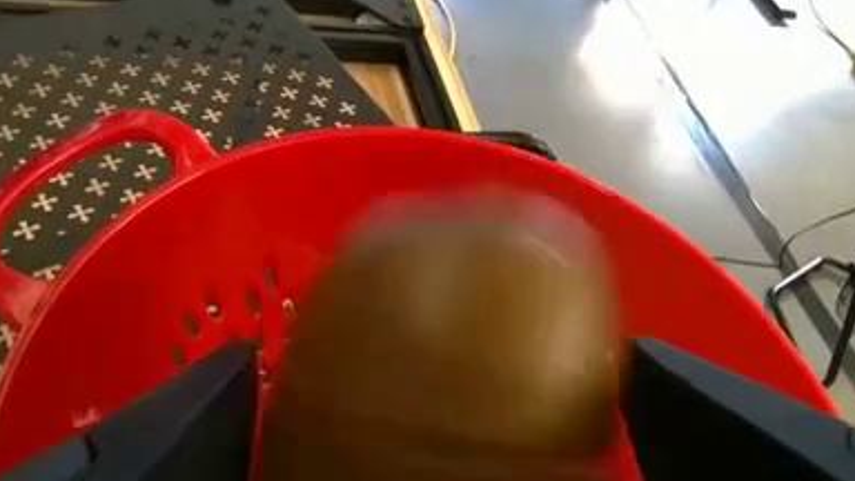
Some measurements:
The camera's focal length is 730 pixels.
Am I, at my fingertips, closer than 1cm to the brown oval fruit @ (441, 375)? Reply YES or NO.

NO

